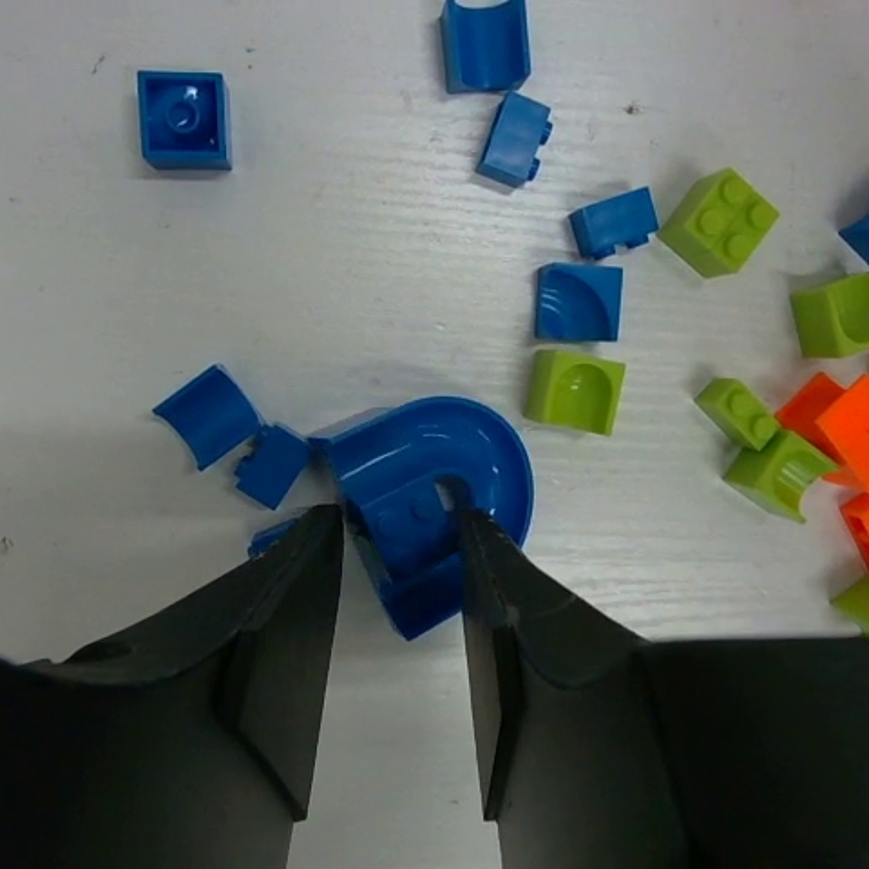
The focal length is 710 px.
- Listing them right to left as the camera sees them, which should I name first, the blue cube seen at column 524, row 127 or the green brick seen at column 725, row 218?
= the green brick
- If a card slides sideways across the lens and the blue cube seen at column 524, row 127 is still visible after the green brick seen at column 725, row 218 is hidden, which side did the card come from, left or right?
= right
